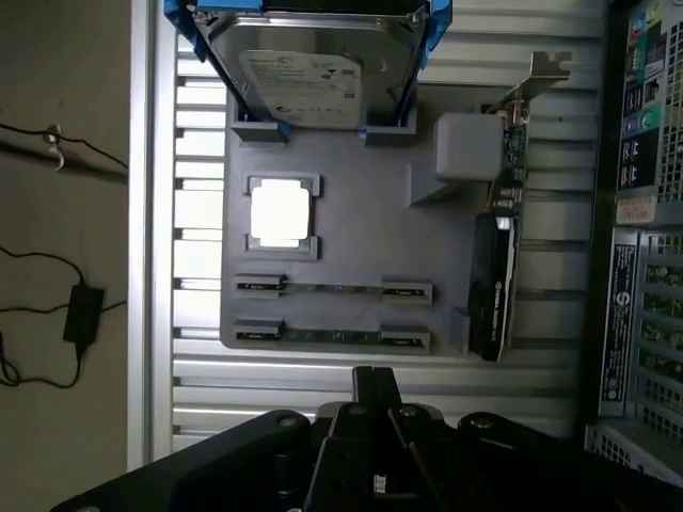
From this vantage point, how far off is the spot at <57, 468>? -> 123.7 centimetres
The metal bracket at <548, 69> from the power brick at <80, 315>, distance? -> 132.7 centimetres
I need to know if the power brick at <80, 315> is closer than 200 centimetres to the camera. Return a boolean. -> True
